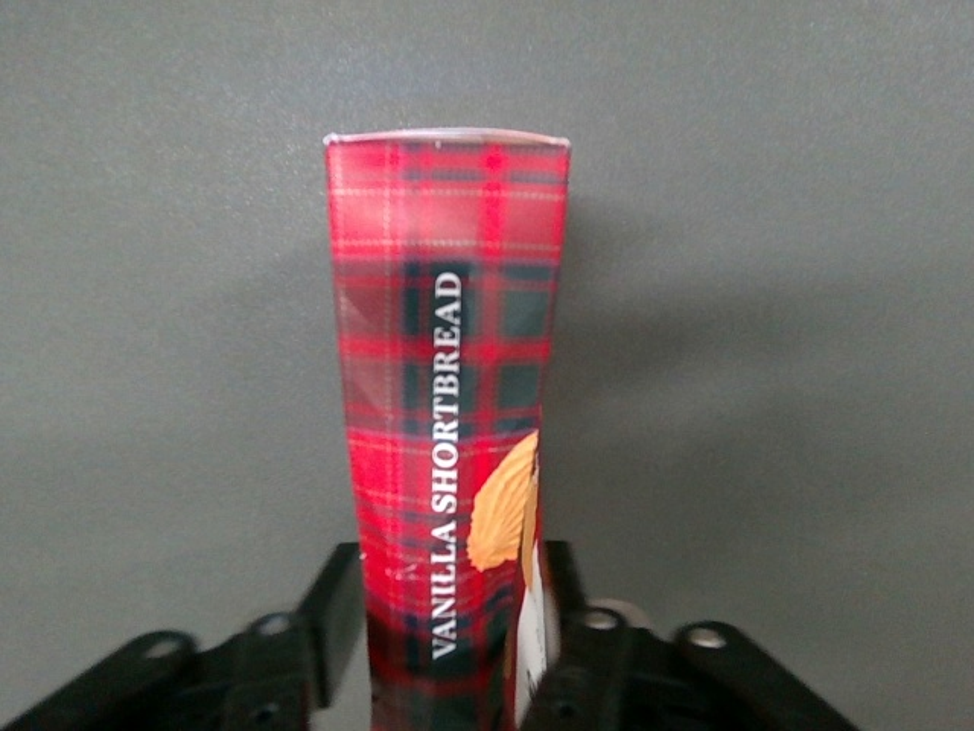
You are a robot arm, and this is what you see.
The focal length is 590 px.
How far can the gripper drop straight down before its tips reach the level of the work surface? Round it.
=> approx. 5 cm
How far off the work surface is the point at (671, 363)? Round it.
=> approx. 0 cm
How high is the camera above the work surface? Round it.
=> approx. 20 cm
